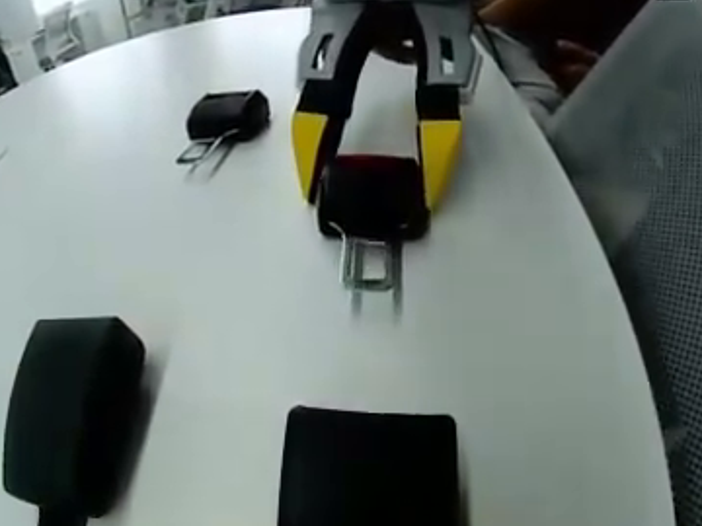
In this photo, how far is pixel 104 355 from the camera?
0.127 meters

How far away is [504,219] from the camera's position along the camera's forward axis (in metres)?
0.214

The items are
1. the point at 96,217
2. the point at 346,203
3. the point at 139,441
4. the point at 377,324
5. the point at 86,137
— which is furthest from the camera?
the point at 86,137

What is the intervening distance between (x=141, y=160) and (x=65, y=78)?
48.0 centimetres

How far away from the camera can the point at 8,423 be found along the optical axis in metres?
0.108

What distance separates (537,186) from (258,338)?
0.189 metres

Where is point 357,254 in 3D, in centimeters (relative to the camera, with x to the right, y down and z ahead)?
(0.3, -0.4, 19.4)

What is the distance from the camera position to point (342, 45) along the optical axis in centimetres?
21.6

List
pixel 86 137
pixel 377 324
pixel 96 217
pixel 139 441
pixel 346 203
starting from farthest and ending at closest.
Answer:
pixel 86 137 → pixel 96 217 → pixel 346 203 → pixel 377 324 → pixel 139 441

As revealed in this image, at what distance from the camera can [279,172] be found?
0.243 m

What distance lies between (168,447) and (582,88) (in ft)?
1.160

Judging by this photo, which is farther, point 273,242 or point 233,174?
point 233,174

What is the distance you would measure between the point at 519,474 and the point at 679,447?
0.311 feet

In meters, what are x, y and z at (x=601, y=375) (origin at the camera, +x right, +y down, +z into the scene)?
(0.108, 0.042, 0.149)

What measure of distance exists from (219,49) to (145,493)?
0.504 meters

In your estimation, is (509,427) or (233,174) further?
(233,174)

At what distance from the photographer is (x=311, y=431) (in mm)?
106

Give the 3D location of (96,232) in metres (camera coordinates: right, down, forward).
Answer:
(-0.152, -0.027, 0.217)

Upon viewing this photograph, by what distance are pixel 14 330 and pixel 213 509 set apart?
0.158 metres

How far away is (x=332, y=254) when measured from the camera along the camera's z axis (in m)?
0.194

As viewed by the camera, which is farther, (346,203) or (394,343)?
(346,203)

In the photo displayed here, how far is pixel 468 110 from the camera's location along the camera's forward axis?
31.0 centimetres

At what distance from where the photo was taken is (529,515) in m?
0.112
